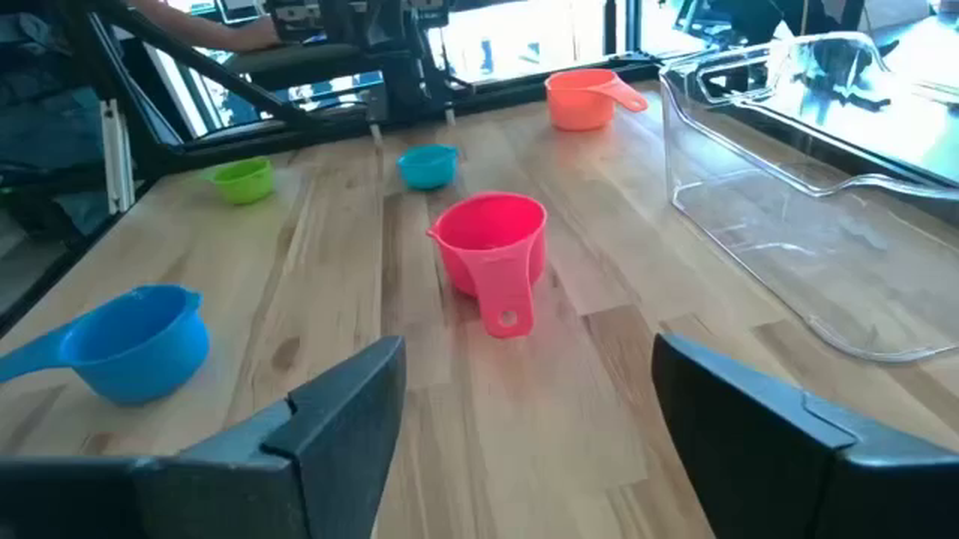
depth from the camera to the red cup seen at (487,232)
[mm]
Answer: about 378 millimetres
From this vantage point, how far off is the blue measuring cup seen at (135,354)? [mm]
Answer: about 282 millimetres
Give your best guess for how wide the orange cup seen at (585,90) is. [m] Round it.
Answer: about 0.10 metres
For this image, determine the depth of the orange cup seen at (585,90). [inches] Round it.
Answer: about 22 inches
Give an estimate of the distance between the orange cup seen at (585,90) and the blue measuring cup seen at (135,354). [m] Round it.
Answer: about 0.50 metres
